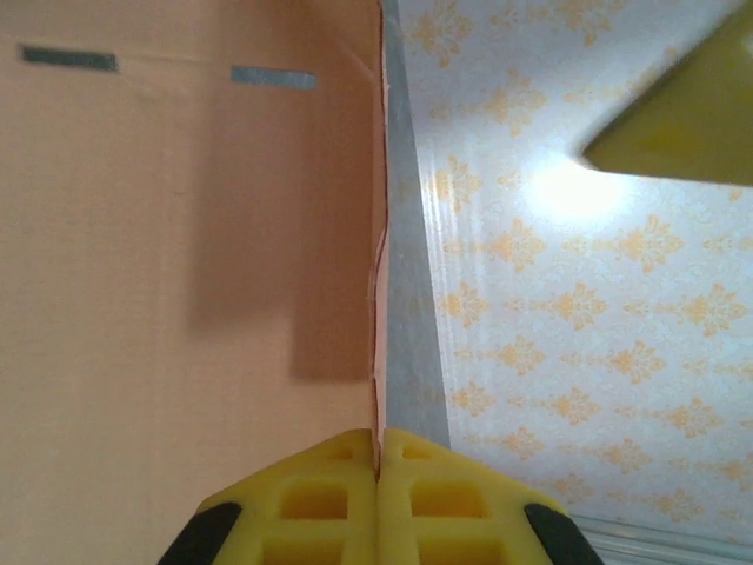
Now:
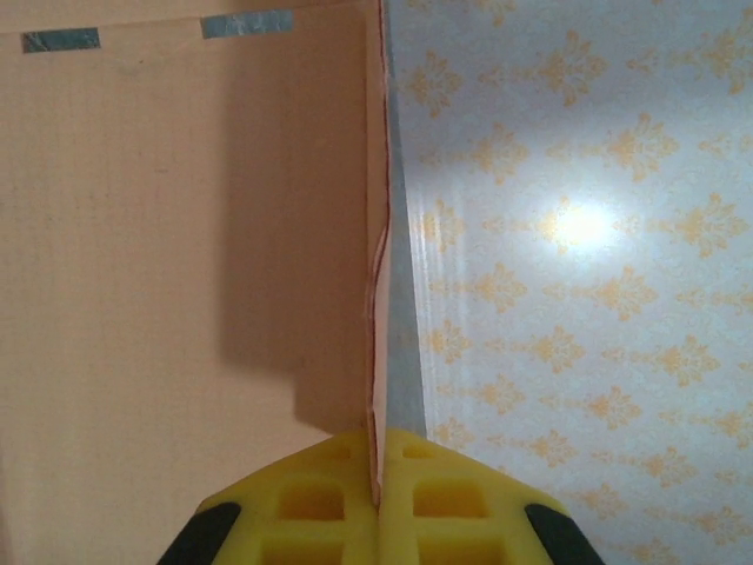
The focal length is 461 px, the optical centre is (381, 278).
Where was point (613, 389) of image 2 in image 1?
[637, 342]
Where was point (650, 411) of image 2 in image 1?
[674, 363]
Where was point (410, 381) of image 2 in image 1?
[428, 347]
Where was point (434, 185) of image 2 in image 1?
[446, 141]
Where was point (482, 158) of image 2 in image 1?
[497, 108]
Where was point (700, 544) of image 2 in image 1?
[725, 491]
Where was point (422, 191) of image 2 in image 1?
[434, 148]
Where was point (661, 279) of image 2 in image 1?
[688, 226]
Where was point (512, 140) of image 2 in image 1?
[528, 87]
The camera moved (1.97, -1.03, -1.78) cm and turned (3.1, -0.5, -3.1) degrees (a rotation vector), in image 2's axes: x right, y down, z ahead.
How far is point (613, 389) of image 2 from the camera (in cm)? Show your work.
Same point in image 1: (637, 342)
Lens distortion: small
Without the rotation = (637, 342) rotated by (-3.1, 0.5, 3.1) degrees = (640, 382)
Shift in x = 640 - 613 = 27 px
Pixels from centre = 640 - 381 = 259 px
Depth = (focal length * move right - pixels from centre * move ahead) / shift = (461 * 1.97 - 259 * (-1.78)) / 27 = (908.17 - (-461.02)) / 27 = 1369.19 / 27 = 50.7 cm
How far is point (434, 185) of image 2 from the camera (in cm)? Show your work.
Same point in image 1: (446, 141)
Lens distortion: small
Without the rotation = (446, 141) rotated by (-3.1, 0.5, 3.1) degrees = (456, 171)
Shift in x = 456 - 434 = 22 px
Pixels from centre = 456 - 381 = 75 px
Depth = (focal length * move right - pixels from centre * move ahead) / shift = (461 * 1.97 - 75 * (-1.78)) / 22 = (908.17 - (-133.5)) / 22 = 1041.67 / 22 = 47.3 cm
